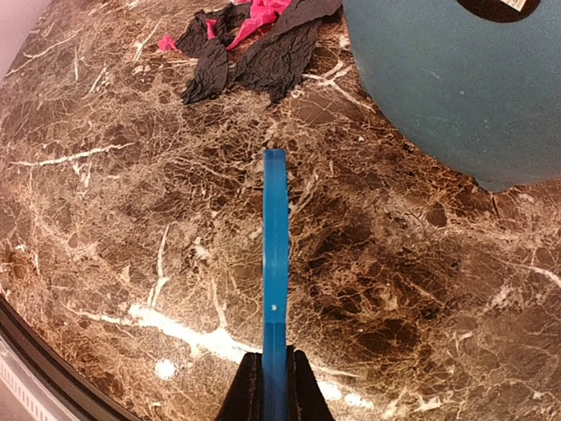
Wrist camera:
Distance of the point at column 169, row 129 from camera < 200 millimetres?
nope
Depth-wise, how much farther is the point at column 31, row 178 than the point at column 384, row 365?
134 millimetres
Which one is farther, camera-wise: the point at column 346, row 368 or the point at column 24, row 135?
the point at column 24, row 135
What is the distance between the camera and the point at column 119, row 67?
303 millimetres
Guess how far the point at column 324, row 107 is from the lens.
226 millimetres
